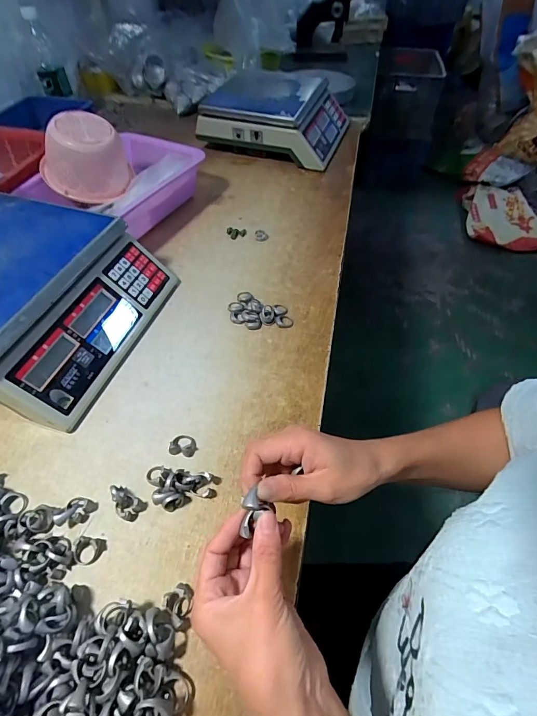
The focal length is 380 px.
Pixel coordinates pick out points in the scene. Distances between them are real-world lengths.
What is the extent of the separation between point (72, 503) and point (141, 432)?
0.317ft

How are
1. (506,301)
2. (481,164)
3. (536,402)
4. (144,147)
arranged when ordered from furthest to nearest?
(481,164)
(506,301)
(144,147)
(536,402)

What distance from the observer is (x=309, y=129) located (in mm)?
864

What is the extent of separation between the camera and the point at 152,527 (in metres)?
0.372

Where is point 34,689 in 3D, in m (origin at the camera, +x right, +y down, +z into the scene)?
(-0.169, 0.239, 0.273)

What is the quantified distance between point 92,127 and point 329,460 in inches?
25.25

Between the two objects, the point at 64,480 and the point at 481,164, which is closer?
the point at 64,480

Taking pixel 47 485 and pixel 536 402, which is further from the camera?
pixel 47 485

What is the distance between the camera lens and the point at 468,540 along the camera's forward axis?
22.7 cm

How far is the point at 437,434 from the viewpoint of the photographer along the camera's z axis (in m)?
0.363

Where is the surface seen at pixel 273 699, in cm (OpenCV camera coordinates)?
(0.3, 18.1, 20.0)

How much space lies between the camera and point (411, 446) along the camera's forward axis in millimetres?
328

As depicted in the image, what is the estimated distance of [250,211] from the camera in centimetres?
73.8

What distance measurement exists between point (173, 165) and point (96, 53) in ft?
2.076

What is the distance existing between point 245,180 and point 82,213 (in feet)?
1.324

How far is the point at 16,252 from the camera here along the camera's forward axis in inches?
18.73

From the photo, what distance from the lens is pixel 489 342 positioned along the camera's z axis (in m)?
1.578

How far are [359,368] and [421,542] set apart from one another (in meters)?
0.951

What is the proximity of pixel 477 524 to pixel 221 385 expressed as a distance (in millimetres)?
319

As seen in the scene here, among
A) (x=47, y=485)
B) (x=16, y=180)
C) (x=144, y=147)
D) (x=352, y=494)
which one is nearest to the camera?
(x=352, y=494)

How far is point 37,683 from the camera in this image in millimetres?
281

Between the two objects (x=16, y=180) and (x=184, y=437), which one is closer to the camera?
(x=184, y=437)

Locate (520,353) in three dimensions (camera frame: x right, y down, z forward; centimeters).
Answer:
(100.7, -2.0, 150.9)
